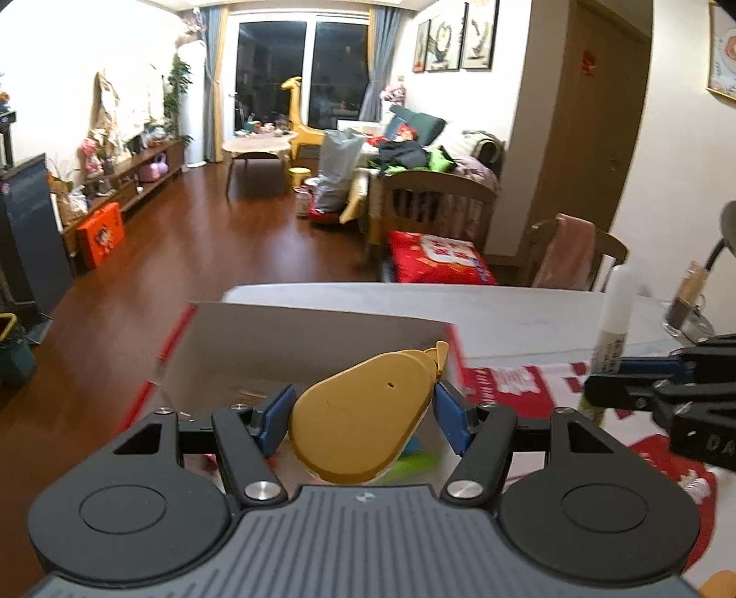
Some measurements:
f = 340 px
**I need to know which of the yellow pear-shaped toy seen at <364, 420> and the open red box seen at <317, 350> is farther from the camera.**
The open red box.

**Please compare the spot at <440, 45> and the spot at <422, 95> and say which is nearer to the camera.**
The spot at <440, 45>.

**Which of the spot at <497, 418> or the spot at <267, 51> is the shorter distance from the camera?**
The spot at <497, 418>.

